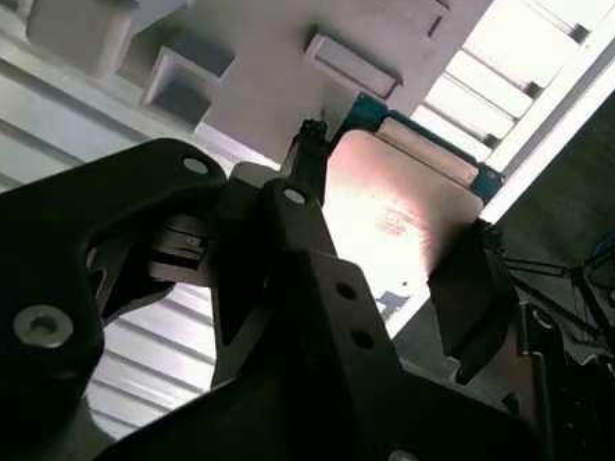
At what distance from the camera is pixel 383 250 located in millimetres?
149

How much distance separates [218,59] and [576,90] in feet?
0.703

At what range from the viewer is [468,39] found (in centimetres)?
31.5

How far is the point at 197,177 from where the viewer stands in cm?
10.5

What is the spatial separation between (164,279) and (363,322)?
4.3 cm

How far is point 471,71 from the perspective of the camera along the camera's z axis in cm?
32.5

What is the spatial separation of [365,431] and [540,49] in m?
0.311

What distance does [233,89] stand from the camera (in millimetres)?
338

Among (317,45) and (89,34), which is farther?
(317,45)

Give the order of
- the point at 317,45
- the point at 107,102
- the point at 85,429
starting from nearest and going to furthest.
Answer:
the point at 85,429 < the point at 317,45 < the point at 107,102

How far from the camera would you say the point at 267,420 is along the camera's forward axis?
0.232 ft

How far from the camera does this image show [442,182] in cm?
13.7

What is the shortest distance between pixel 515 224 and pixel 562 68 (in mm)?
1090

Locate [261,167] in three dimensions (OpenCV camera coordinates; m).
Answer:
(-0.010, -0.014, 0.126)

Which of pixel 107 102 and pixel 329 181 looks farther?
pixel 107 102

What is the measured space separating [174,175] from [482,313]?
7.6 centimetres

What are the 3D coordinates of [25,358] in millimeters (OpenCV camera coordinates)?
(-30, 14, 61)

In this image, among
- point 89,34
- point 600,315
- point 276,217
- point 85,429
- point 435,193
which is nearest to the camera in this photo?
point 85,429

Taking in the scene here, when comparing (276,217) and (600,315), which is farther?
(600,315)

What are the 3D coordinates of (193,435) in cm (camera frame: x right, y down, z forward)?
(-1.3, 2.4, 6.5)

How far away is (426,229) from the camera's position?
145mm

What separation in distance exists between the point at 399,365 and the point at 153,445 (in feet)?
0.111

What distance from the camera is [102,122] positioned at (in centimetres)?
36.6
